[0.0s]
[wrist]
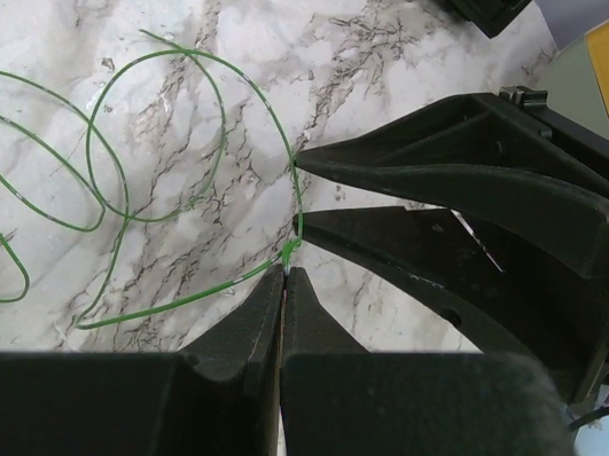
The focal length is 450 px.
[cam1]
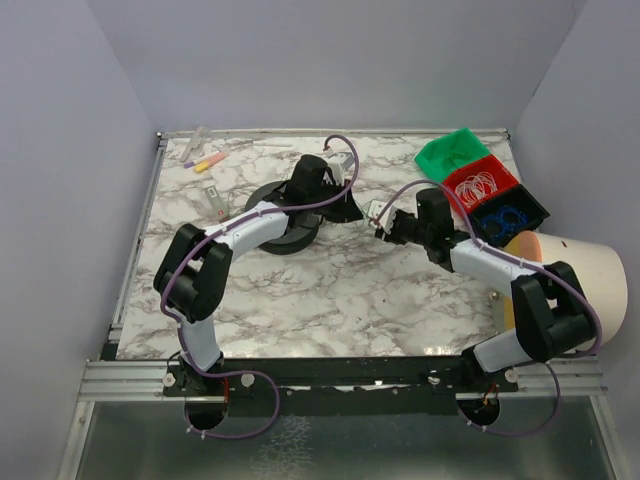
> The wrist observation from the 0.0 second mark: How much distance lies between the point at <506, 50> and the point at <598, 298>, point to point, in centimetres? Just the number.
41.4
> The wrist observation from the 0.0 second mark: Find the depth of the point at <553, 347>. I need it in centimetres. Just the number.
14.8
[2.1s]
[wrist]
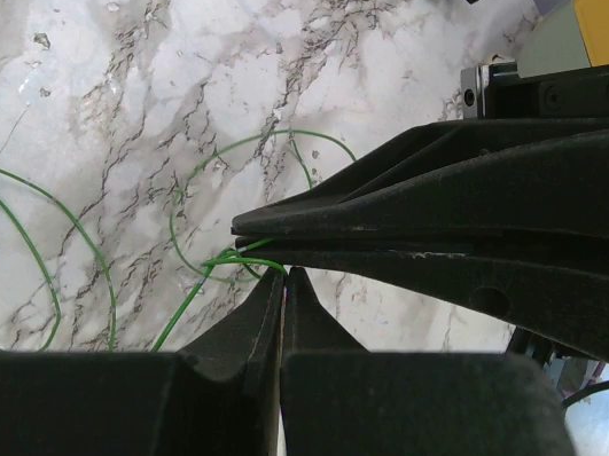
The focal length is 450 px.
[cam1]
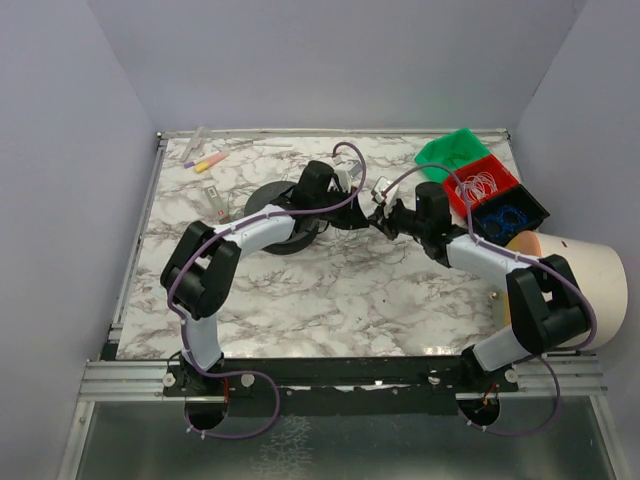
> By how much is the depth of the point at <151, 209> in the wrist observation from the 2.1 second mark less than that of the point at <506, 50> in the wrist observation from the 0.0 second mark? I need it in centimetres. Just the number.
22.7
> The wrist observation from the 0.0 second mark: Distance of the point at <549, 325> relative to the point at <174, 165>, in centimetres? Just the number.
20.7
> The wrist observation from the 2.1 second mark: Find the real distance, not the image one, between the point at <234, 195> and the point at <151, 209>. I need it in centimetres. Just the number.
5.0
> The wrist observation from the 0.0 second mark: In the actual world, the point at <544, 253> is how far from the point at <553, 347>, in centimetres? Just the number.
3.2
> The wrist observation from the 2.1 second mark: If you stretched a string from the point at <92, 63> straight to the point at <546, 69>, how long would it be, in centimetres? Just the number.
35.2
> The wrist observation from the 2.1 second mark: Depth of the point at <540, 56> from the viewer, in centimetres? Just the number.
37.3
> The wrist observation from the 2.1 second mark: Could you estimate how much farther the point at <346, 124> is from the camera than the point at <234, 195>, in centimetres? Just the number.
5.5
